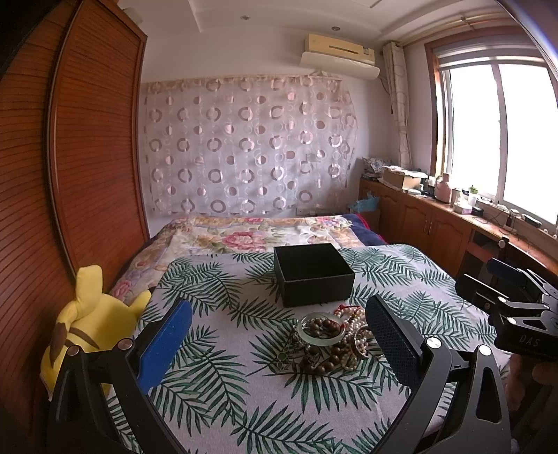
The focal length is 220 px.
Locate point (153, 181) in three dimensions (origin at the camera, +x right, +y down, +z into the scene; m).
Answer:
(-1.325, -0.593, 1.941)

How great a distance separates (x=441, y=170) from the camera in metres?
1.585

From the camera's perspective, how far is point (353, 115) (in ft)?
6.504

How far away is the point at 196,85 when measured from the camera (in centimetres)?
164.3

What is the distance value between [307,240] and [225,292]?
37.34 inches

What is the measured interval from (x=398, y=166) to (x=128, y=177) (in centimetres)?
224.5

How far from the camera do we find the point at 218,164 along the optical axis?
201.0 cm

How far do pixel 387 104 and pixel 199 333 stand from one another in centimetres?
280.6

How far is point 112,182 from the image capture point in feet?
2.683

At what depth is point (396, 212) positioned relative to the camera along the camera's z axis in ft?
5.658

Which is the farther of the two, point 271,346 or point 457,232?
point 457,232

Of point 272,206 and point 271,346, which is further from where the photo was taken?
point 272,206

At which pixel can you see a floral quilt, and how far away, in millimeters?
[251, 238], 1307 millimeters

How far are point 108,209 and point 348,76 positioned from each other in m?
2.517

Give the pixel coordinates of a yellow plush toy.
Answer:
(87,321)

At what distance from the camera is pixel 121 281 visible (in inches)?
28.67

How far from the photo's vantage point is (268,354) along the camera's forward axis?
267mm

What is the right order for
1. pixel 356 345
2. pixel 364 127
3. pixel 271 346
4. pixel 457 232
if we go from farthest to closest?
pixel 364 127 → pixel 457 232 → pixel 271 346 → pixel 356 345

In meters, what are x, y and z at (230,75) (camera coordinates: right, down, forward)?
(-0.487, -1.624, 1.667)
